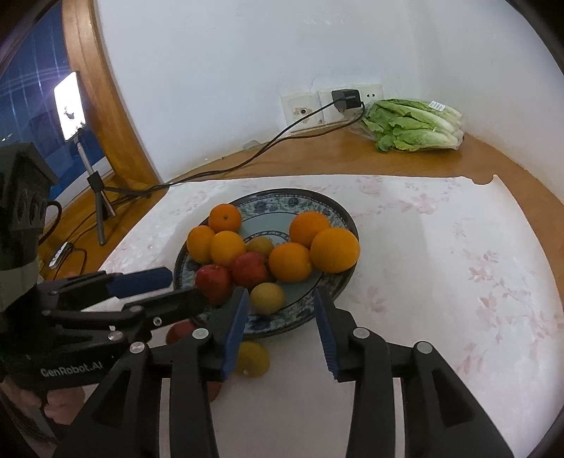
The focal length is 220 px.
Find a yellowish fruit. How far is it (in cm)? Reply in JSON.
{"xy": [267, 296], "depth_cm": 14.9}
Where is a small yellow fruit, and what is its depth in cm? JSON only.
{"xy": [263, 245], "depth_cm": 18.7}
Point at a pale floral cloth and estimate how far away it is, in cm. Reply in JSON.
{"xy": [453, 269], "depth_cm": 14.3}
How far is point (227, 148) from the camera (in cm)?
46.4
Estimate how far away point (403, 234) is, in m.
0.186
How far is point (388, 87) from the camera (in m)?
0.424
